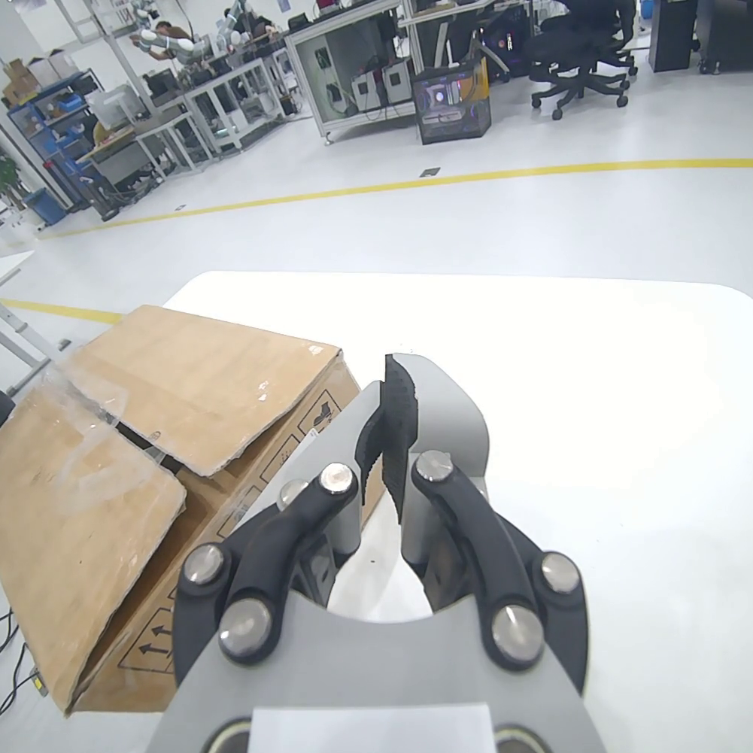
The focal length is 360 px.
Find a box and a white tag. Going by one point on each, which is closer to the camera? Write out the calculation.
Box: at (90, 511), depth: about 22.5 cm
White tag: at (418, 748), depth: about 4.5 cm
Comparison: 4.5 < 22.5
Closer to the camera: white tag
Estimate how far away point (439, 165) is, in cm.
235.0
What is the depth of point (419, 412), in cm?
10.0
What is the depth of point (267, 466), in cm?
21.8
